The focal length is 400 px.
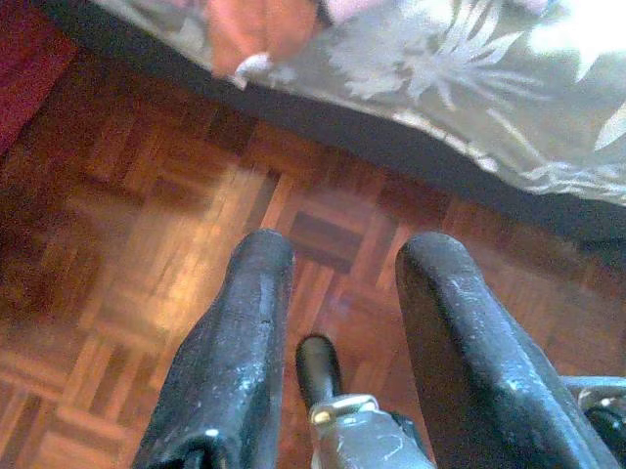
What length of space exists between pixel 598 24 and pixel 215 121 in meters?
0.56

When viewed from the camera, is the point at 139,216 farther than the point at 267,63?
Yes

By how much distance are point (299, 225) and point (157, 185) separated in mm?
253

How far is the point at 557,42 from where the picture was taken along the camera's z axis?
272 mm

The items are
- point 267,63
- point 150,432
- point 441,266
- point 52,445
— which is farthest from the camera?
point 52,445

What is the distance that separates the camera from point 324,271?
685 mm

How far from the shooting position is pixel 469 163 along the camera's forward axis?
45.3 cm

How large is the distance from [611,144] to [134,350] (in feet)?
2.24

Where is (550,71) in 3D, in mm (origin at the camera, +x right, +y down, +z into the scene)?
(174, -120, 289)

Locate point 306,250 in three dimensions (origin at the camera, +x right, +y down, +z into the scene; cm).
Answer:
(-1.3, 2.8, 68.5)

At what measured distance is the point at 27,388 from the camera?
0.64 m

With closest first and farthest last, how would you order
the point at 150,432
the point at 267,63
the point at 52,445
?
the point at 150,432 → the point at 267,63 → the point at 52,445

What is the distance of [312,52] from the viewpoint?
1.111 feet

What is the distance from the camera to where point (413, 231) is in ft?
2.29

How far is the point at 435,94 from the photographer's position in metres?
0.36

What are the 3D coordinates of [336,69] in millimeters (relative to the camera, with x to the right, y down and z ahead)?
(21, -150, 360)

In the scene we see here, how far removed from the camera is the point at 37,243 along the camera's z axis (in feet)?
2.17

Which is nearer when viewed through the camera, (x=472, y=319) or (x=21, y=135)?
(x=472, y=319)

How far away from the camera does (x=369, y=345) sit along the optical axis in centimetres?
67.9

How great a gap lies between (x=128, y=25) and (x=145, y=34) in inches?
0.72

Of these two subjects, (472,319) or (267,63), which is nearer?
(472,319)

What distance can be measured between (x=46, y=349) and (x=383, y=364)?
559mm

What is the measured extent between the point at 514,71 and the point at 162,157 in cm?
56.7
